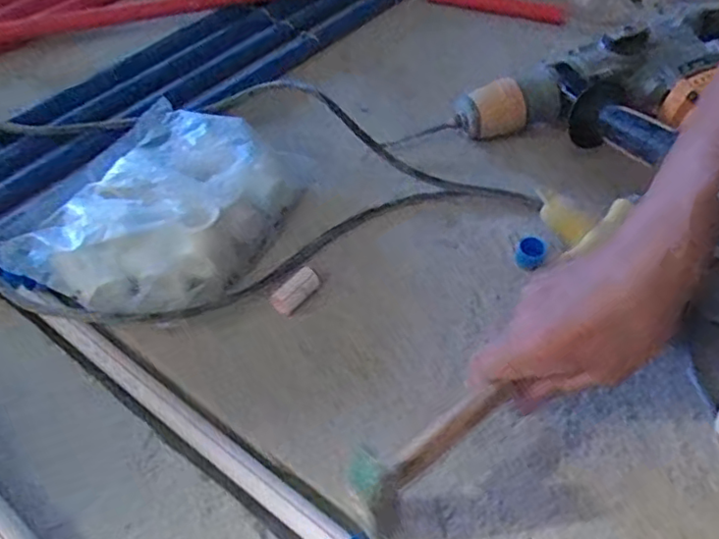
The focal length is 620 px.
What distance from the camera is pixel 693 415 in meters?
0.46

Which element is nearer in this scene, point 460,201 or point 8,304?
point 8,304

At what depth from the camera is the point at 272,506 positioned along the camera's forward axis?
42.6cm

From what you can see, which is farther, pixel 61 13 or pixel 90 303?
pixel 61 13

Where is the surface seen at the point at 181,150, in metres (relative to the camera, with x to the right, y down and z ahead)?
(-0.155, -0.104, 0.549)

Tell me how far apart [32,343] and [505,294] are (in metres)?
0.38

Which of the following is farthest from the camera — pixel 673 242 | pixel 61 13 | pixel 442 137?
pixel 61 13

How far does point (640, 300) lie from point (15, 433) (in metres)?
0.42

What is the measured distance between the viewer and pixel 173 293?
1.570ft

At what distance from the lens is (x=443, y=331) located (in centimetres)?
50.4

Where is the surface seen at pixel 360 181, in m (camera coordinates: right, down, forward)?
(0.002, -0.085, 0.600)

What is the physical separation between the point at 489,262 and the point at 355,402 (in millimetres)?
181

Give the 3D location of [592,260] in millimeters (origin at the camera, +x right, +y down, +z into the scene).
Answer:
(152, -6, 402)

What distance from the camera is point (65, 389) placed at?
0.46 metres

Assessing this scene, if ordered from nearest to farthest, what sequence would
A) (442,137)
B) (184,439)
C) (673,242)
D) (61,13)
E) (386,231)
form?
(673,242), (184,439), (386,231), (442,137), (61,13)

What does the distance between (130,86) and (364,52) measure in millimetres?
273

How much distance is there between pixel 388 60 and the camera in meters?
0.75

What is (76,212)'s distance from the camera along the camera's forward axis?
1.657 feet

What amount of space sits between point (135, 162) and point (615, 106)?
16.67 inches

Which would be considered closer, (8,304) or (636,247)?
(636,247)

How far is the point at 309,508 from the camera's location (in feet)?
1.39

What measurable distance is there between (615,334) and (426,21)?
0.56m

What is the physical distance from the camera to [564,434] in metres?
0.45
